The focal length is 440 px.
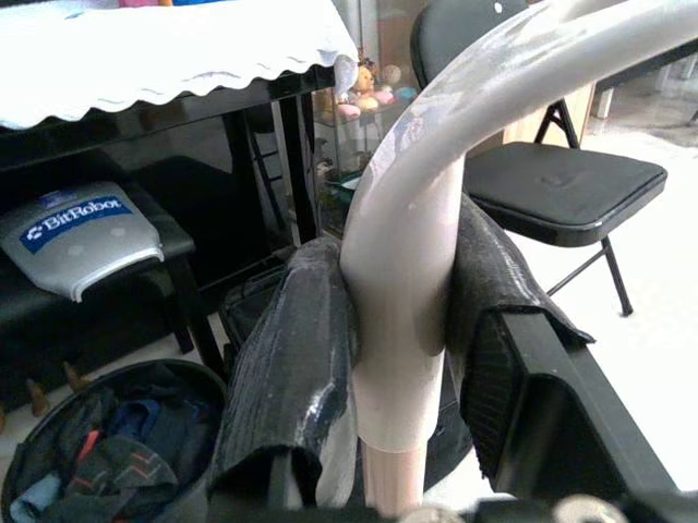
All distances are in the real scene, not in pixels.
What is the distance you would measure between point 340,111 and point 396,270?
122.2 centimetres

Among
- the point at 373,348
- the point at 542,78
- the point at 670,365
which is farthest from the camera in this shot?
the point at 670,365

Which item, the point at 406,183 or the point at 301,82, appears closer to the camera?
the point at 406,183

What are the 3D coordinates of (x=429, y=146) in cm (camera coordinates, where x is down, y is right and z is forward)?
(-1.5, 1.0, 6.0)

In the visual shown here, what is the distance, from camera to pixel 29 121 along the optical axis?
0.521 meters

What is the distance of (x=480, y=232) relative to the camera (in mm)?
77

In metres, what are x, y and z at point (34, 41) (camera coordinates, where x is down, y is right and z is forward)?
(-0.244, -0.365, 0.502)

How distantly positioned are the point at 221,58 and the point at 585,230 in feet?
2.140

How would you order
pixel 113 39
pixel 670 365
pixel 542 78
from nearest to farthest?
pixel 542 78 → pixel 113 39 → pixel 670 365

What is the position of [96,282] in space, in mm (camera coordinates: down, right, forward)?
(37, -329, 560)

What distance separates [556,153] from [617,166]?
0.126 metres

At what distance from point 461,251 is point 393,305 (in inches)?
0.60

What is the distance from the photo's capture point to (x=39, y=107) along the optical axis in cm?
52.2

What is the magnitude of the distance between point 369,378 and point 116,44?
619mm

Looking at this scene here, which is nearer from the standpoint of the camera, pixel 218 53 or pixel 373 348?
pixel 373 348

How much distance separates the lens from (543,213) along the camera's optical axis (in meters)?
0.798

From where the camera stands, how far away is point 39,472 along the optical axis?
21.86 inches

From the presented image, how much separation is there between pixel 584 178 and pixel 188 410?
2.758 ft

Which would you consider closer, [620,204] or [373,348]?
[373,348]

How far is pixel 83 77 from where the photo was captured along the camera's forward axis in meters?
0.539

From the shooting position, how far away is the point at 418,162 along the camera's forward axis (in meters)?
0.061

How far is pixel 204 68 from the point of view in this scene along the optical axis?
621mm

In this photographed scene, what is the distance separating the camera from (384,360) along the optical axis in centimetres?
8.6
